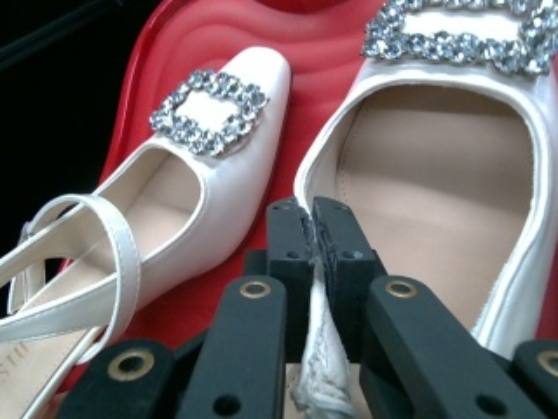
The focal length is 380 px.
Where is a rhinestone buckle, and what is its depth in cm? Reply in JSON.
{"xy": [210, 144], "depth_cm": 15.8}
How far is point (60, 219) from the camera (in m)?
0.175
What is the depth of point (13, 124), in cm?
89.9
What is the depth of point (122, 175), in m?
0.193
